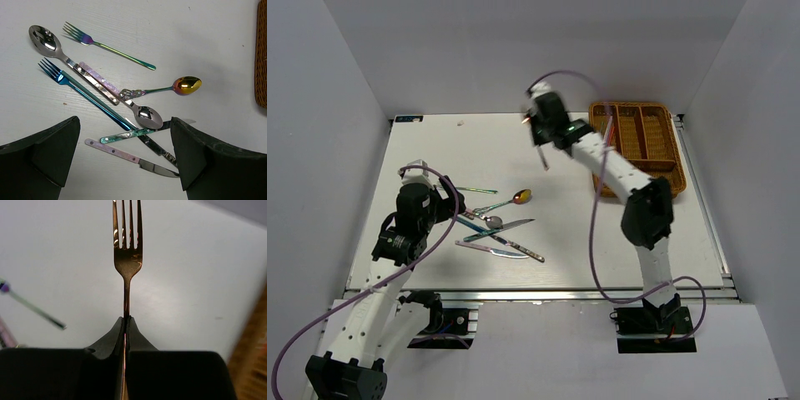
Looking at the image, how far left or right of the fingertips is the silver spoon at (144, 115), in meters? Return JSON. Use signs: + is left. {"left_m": -0.033}
